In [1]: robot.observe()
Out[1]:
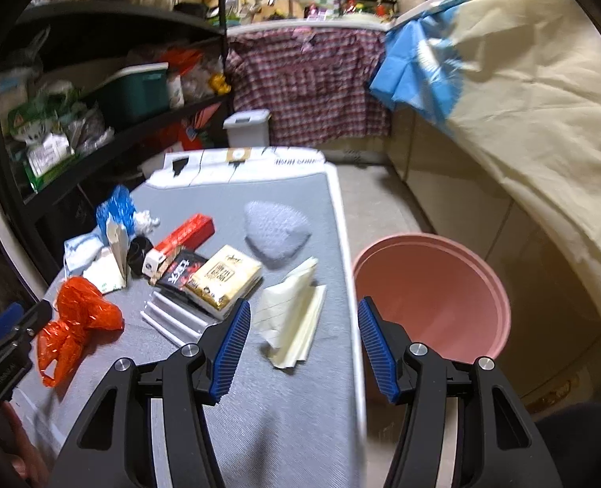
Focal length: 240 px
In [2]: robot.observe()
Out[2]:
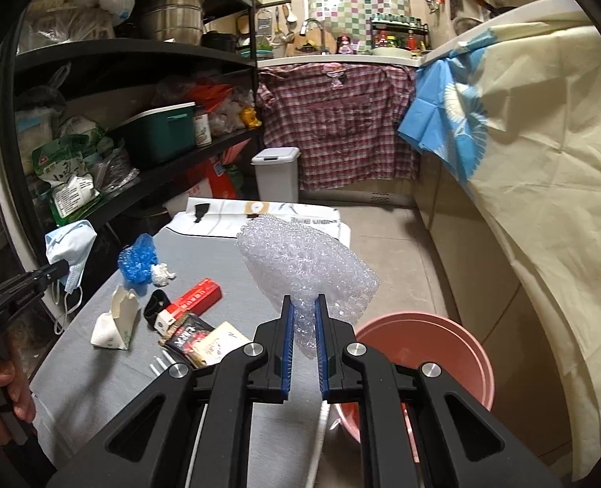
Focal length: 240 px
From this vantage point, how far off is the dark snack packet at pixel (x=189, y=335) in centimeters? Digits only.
29.3

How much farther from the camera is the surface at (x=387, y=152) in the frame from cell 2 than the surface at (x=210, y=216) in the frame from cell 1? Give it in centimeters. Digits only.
70.7

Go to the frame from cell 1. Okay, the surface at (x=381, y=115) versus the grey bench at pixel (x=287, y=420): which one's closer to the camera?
grey bench at pixel (x=287, y=420)

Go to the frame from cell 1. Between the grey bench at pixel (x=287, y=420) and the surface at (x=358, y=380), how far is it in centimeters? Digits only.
6.6

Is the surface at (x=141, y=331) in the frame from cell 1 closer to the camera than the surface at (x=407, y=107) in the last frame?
Yes.

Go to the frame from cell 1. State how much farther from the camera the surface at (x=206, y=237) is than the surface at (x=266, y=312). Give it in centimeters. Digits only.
15.0

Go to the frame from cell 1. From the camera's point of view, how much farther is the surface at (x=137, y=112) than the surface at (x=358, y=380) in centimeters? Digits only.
30.6

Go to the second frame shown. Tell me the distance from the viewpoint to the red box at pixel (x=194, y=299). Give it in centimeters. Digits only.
34.0

